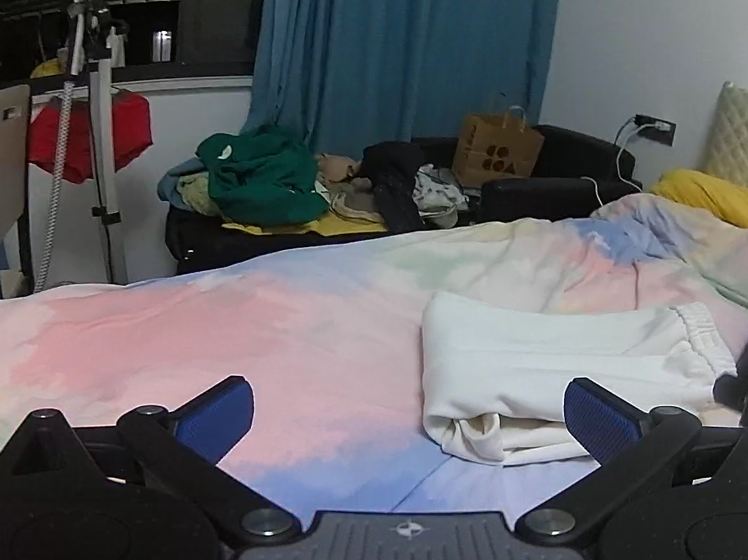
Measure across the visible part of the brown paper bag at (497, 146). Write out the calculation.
Real size ≈ 39.2 cm
Edges: (455, 152), (543, 140)
Apparent size = √((543 − 455)² + (152 − 140)²) = 89 px
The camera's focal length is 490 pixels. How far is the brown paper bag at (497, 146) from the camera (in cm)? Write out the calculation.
Depth = focal length × real size ÷ apparent size = 490 × 39.2 ÷ 89 = 215.8 cm
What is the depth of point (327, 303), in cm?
73.1
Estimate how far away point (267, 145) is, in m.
1.600
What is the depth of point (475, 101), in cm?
218.2
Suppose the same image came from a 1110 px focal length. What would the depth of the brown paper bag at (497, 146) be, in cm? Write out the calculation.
Depth = focal length × real size ÷ apparent size = 1110 × 39.2 ÷ 89 = 488.9 cm
